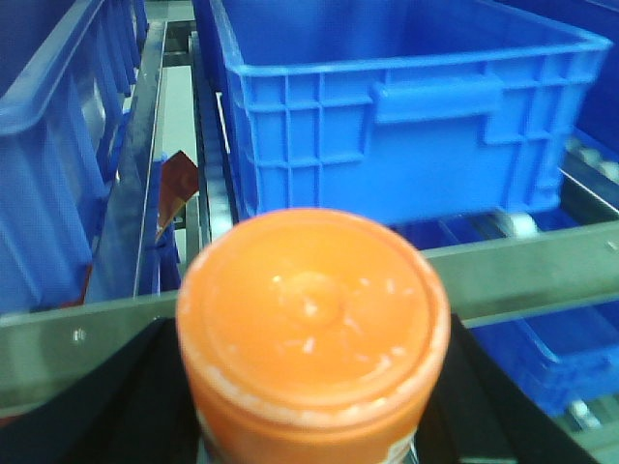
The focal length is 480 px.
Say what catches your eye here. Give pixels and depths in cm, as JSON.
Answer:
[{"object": "orange-lidded jar", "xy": [314, 320], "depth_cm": 8.2}]

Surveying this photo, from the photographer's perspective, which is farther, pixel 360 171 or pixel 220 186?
pixel 220 186

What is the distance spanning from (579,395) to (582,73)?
695mm

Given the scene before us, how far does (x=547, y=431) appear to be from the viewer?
71mm

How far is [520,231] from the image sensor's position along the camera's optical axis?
47.4cm

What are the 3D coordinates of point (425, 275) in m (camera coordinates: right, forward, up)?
(0.024, 0.090, -0.013)

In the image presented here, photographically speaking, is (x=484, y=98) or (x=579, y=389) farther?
(x=579, y=389)

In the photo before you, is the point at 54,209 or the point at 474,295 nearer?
the point at 54,209

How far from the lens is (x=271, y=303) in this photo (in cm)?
8.4

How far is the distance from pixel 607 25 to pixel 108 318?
2.065 ft

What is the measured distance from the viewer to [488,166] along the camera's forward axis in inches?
17.37

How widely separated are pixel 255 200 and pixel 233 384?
0.35 meters

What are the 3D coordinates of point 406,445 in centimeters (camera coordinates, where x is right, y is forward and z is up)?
(1.9, 8.5, -4.2)

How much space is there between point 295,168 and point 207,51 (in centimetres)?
41.3

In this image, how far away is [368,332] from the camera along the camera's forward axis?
0.266 feet

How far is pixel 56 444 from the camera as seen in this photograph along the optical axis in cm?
6.5

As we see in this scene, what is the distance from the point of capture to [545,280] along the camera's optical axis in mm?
440

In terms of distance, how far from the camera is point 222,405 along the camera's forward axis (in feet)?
0.25
